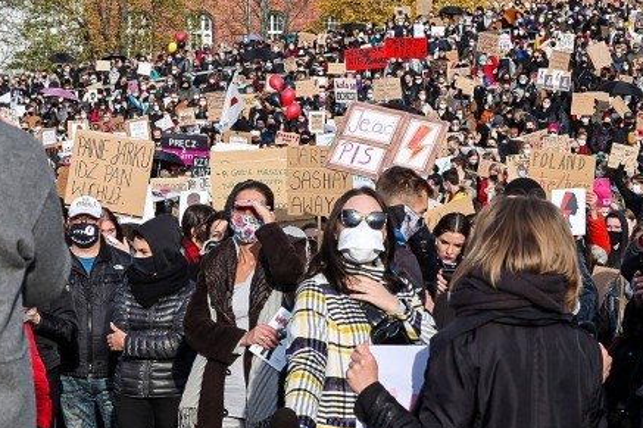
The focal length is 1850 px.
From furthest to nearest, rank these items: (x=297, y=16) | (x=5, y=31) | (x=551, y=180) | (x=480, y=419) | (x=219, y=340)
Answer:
(x=297, y=16) > (x=5, y=31) > (x=551, y=180) > (x=219, y=340) > (x=480, y=419)

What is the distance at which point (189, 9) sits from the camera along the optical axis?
201ft

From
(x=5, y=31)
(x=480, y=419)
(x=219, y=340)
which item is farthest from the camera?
(x=5, y=31)

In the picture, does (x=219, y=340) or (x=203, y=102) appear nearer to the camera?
(x=219, y=340)

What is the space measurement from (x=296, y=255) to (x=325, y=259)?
3.68ft

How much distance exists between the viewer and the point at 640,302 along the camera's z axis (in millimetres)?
7337

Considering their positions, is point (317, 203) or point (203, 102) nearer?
point (317, 203)

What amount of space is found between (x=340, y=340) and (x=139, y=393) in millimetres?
3181

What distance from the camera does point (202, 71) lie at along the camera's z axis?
39067 mm

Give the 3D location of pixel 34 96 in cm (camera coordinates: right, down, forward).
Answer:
(-607, -249, 3919)

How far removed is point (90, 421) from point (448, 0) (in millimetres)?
56882

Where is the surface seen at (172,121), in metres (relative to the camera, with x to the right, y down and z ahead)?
(-2.12, -1.32, 26.46)

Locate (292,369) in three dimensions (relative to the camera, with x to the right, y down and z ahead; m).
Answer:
(-0.09, 0.46, 5.48)

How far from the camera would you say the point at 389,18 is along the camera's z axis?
64.1 meters

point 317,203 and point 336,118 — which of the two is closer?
point 317,203

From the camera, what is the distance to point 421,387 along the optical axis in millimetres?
4744

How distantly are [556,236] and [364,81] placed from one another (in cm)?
2715

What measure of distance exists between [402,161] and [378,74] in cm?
2262

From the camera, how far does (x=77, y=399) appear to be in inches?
361

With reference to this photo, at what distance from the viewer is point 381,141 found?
11.4 m

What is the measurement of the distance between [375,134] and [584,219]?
7.60 feet

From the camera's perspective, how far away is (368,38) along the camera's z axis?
126ft

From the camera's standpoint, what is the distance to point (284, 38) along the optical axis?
60465mm
